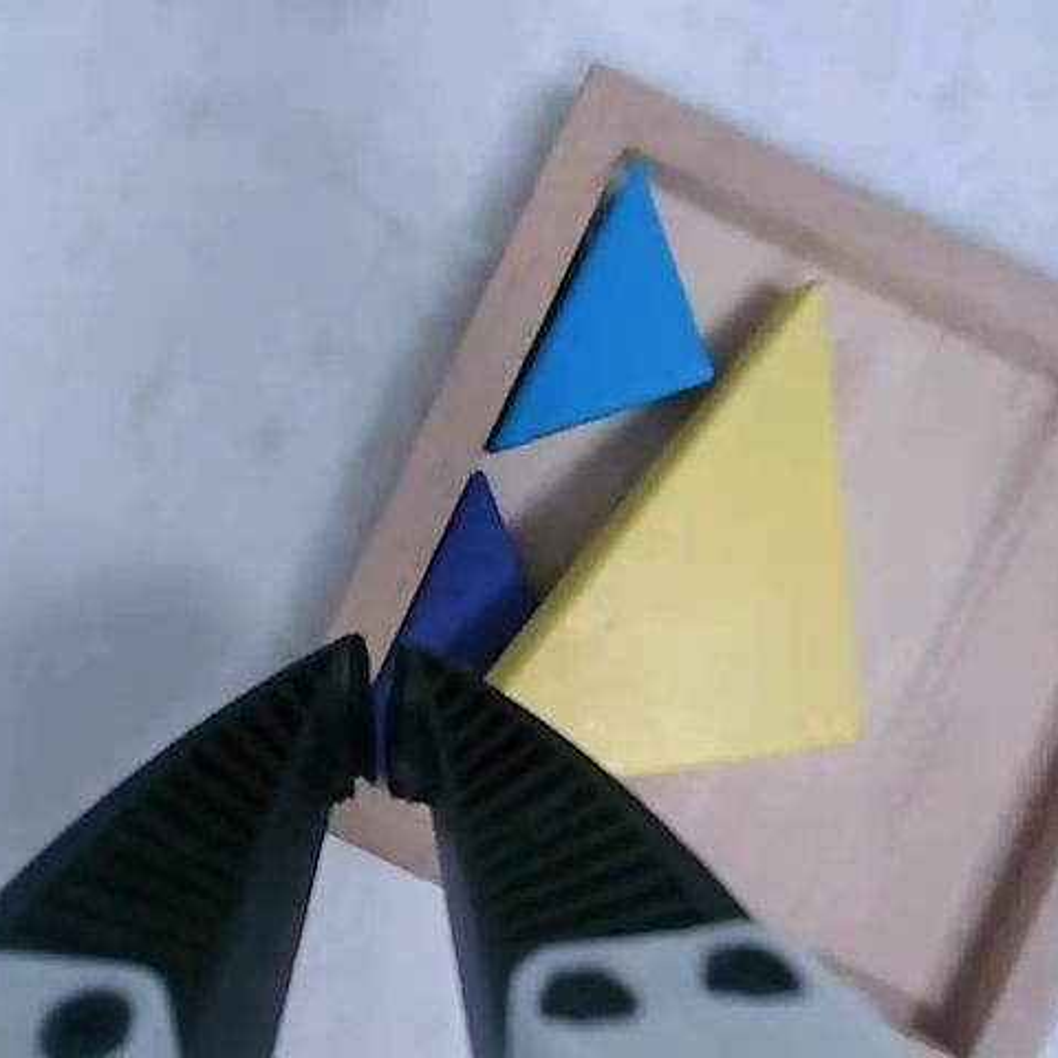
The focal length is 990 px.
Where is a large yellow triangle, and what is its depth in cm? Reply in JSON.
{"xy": [708, 576], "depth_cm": 15.0}
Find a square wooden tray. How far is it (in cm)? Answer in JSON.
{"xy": [926, 880], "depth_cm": 16.1}
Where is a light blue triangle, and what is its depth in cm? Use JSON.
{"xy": [620, 322], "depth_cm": 15.3}
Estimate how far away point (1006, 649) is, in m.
0.162
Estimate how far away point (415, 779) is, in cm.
11.6
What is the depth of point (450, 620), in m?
0.155
